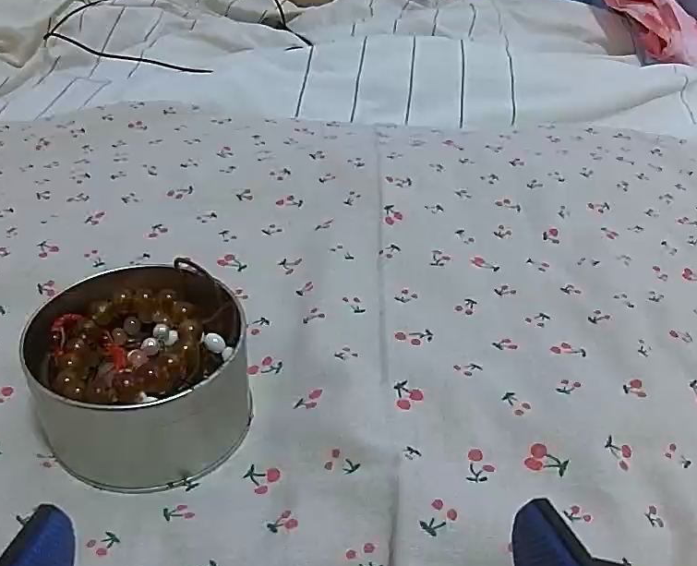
In terms of depth, which comes first from the camera: the spot at (404, 209) or the spot at (435, 277)? the spot at (435, 277)
Assess if the spot at (586, 33) is at a larger distance from the camera than the spot at (542, 430). yes
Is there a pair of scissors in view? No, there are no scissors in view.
Which lies at the greater depth: the spot at (118, 490) or the beads at (135, 351)? the beads at (135, 351)
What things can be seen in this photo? A round metal tin holding beaded strings, a cherry-print cloth, white fabric with dark stripes, a thin black cord, something pink in the corner, and two blue gripper tips.
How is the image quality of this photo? Slightly soft and grainy
